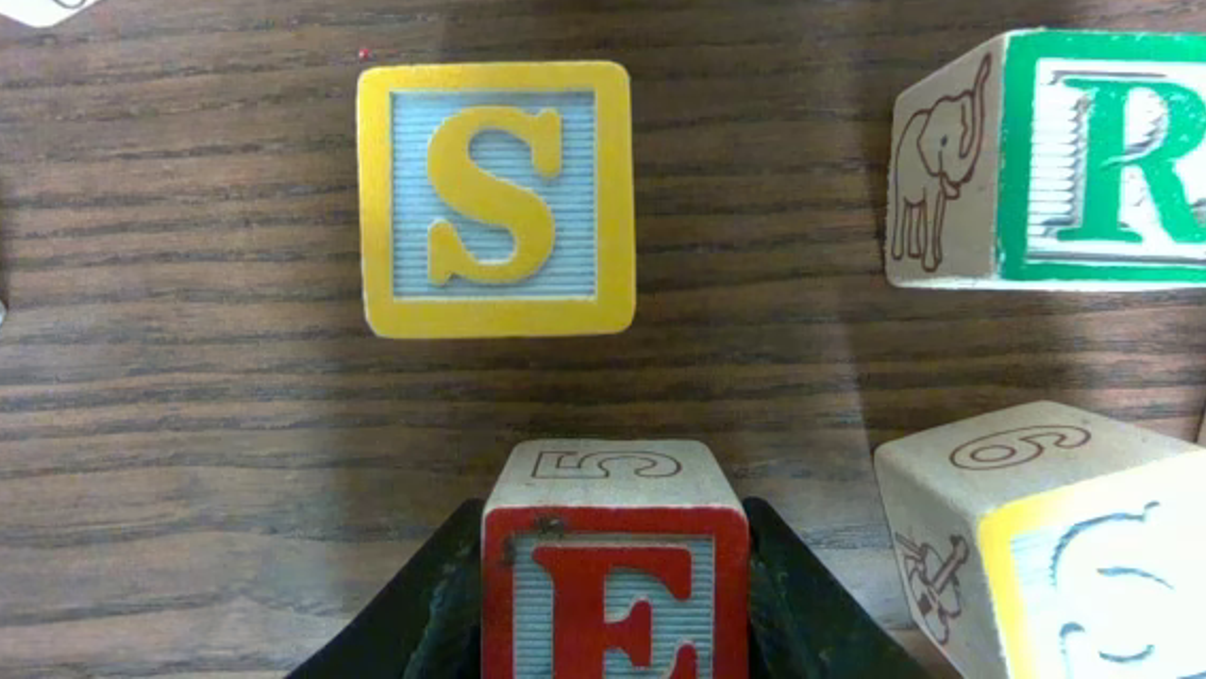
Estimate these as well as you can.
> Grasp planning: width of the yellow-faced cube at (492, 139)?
3 centimeters
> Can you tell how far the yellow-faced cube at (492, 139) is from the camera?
8 centimeters
